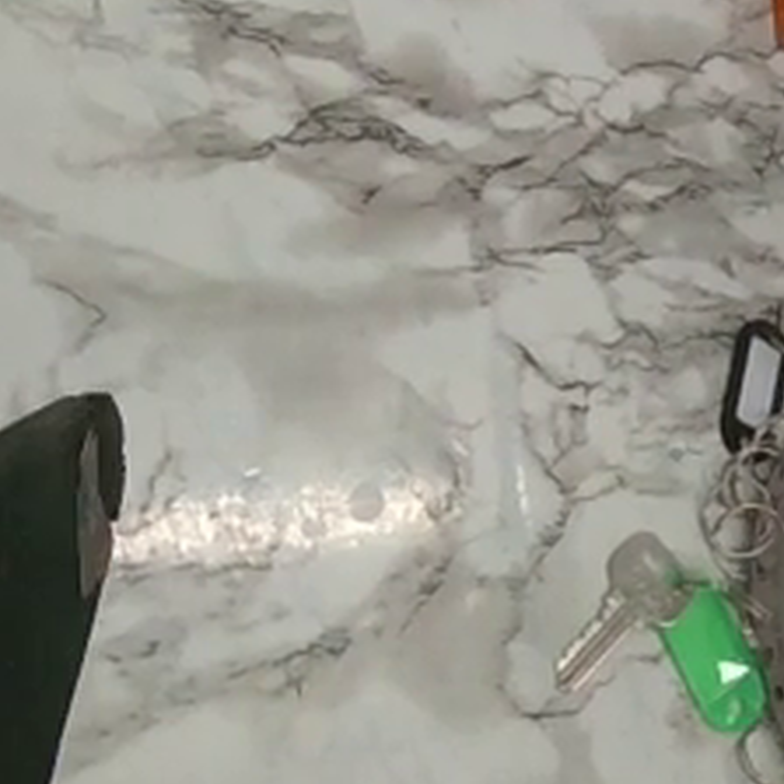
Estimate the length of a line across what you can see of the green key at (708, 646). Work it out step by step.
Real size ≈ 4.0 cm
Endpoints: (686, 602), (748, 727)
Apparent size = sqrt((748 - 686)^2 + (727 - 602)^2) = 140 px
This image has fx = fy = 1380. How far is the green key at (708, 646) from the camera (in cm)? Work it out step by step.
Depth = focal length * real size / apparent size = 1380 * 4.0 / 140 = 39.4 cm
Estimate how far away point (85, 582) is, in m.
0.140
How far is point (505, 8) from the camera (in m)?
0.422
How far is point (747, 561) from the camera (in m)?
0.412
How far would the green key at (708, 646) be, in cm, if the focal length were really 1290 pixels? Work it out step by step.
Depth = focal length * real size / apparent size = 1290 * 4.0 / 140 = 36.9 cm
